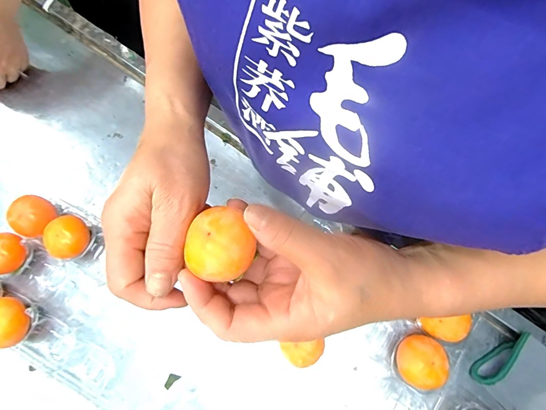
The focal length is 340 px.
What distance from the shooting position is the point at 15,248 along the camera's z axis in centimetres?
38.5

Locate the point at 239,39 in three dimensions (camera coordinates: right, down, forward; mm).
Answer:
(-18, -89, 184)

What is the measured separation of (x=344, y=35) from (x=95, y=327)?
39.1 cm

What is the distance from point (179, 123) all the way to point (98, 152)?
0.915 ft

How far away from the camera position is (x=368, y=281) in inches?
7.78

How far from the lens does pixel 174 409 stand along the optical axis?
360mm

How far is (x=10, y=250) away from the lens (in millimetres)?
382

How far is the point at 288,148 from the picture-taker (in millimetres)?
224

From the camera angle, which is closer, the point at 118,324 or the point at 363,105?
the point at 363,105

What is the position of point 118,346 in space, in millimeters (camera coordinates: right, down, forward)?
(-171, 157, 379)

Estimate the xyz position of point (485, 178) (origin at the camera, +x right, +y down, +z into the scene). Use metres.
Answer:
(0.097, -0.012, 0.155)

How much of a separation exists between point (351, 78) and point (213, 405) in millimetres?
351

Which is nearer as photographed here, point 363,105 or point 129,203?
point 363,105

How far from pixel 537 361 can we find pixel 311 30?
0.396 metres

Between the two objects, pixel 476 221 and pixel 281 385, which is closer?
pixel 476 221

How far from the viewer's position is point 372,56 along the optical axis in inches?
6.13

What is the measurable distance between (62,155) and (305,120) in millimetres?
391

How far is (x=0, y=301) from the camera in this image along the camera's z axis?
1.197 ft

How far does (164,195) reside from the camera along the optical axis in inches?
8.19

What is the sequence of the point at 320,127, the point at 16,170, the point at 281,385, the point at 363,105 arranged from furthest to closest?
the point at 16,170 → the point at 281,385 → the point at 320,127 → the point at 363,105

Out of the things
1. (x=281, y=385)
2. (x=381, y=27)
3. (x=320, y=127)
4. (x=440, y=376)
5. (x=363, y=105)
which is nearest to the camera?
(x=381, y=27)

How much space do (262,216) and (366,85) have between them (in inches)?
3.58

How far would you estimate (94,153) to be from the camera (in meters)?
0.453
